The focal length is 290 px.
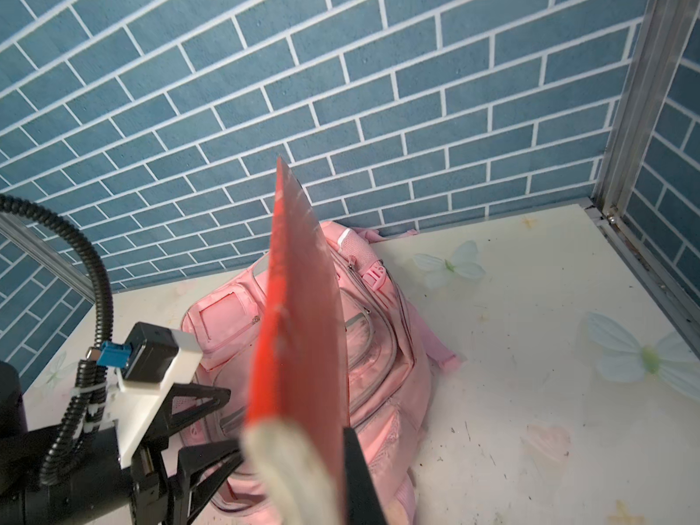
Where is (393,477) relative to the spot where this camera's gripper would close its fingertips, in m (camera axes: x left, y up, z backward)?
(-0.051, -0.149, -0.204)

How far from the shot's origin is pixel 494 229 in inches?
20.60

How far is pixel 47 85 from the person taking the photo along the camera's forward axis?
0.459 m

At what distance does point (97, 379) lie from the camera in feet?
0.573

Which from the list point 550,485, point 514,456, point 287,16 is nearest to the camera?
point 550,485

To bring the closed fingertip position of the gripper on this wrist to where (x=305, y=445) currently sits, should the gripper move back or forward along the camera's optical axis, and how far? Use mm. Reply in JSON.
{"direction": "back", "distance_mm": 37}

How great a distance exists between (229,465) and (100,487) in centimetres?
8.4

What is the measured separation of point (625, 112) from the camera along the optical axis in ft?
1.468

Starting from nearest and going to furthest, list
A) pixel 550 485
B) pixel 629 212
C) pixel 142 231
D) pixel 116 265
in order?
1. pixel 550 485
2. pixel 629 212
3. pixel 142 231
4. pixel 116 265

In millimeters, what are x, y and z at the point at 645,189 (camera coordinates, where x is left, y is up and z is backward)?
(-428, 100, -467)

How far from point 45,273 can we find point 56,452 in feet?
2.729

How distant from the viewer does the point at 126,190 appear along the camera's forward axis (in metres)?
0.586

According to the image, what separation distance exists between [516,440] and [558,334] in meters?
0.137

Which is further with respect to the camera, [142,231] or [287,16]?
[142,231]

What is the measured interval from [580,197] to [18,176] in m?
1.088

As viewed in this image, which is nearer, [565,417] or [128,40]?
[565,417]

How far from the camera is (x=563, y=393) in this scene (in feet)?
1.086

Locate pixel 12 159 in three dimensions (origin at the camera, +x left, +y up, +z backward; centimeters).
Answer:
(67.5, 19.4, -55.2)

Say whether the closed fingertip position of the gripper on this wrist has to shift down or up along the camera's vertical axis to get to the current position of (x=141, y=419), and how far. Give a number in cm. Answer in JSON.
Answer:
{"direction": "down", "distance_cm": 5.0}

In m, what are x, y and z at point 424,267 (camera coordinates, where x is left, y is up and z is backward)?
(-0.123, -0.009, -0.510)

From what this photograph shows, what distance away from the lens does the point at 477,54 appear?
1.362 feet

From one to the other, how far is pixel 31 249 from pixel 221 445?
849 mm

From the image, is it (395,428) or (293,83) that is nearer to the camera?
(395,428)

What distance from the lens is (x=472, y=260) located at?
0.491m

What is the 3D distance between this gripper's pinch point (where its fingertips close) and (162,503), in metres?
0.201

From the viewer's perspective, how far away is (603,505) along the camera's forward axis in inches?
10.38

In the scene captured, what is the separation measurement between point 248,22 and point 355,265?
1.142ft
